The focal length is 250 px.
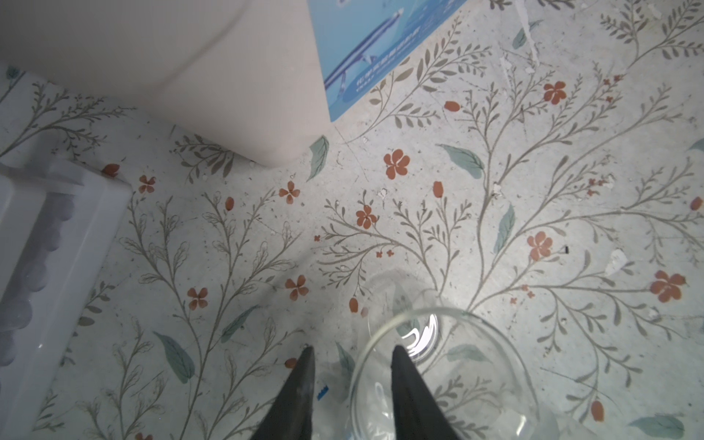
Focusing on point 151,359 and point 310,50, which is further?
point 151,359

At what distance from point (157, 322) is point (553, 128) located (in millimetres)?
268

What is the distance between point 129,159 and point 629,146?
31.1 cm

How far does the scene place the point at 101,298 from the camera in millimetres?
156

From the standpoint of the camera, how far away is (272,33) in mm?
61

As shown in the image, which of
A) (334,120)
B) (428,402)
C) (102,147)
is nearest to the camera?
(428,402)

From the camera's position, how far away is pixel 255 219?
0.154 metres

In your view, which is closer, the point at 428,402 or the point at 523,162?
the point at 428,402

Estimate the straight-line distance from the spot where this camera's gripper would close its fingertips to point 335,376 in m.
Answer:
0.065

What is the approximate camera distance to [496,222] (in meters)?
0.148

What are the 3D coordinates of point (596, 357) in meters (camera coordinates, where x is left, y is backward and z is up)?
(-0.141, -0.142, -0.074)

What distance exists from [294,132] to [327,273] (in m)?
0.078

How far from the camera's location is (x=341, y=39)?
82 millimetres

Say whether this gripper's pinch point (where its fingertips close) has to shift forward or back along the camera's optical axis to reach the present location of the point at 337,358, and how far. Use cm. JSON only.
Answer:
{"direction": "forward", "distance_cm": 5.4}

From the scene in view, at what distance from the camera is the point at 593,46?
15.1cm

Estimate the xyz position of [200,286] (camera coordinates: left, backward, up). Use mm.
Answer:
(95, -153, -39)

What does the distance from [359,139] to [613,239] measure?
6.31 inches

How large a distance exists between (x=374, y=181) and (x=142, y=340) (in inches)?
6.74

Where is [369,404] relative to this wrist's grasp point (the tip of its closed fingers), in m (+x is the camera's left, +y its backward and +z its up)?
(-0.010, -0.048, -0.049)

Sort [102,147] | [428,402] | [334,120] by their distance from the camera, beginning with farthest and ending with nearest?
[102,147], [334,120], [428,402]

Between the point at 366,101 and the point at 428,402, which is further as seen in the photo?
the point at 366,101

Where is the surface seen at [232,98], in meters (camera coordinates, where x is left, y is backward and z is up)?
(0.034, -0.070, 0.032)

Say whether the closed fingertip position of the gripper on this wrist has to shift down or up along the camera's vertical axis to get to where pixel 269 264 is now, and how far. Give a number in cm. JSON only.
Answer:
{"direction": "up", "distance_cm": 2.5}

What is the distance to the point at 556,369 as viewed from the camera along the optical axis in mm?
142

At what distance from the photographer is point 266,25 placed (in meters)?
0.058

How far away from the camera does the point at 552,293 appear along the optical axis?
14.5cm

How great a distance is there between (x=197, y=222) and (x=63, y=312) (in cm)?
9.1
